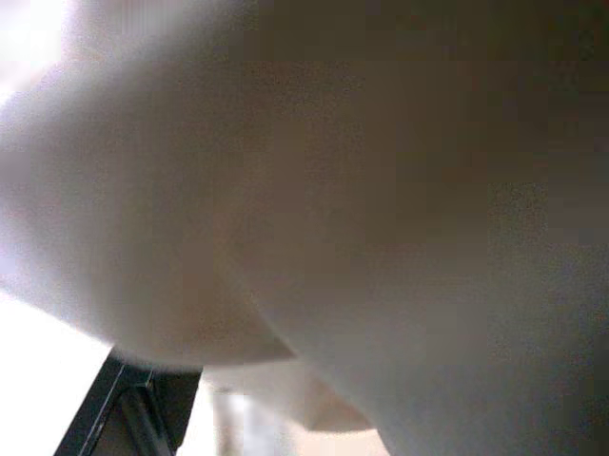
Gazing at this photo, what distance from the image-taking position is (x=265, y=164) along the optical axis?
5.0cm

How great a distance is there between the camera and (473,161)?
48 millimetres

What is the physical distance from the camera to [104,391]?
0.220 ft

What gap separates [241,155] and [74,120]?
0.02 m

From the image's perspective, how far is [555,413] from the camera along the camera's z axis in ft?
0.26

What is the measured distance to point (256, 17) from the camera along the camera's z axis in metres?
0.05

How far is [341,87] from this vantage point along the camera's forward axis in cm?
4.6

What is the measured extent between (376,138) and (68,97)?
0.04 metres

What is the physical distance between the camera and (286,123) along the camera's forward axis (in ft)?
0.16

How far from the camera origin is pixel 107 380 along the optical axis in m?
0.07

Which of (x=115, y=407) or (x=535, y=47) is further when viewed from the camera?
(x=115, y=407)

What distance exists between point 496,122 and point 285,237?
29 millimetres

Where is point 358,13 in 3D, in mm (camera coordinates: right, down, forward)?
(6, -26, 48)

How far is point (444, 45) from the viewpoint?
0.04m

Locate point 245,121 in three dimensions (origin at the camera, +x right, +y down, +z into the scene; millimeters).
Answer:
(-8, -14, 49)

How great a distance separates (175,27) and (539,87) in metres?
0.04

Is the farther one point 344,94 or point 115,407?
point 115,407

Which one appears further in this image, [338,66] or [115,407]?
[115,407]

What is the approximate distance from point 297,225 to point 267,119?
0.046 feet

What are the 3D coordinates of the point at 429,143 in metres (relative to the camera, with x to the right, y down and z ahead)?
(0.014, -0.010, 0.045)

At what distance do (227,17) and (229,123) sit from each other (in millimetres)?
13
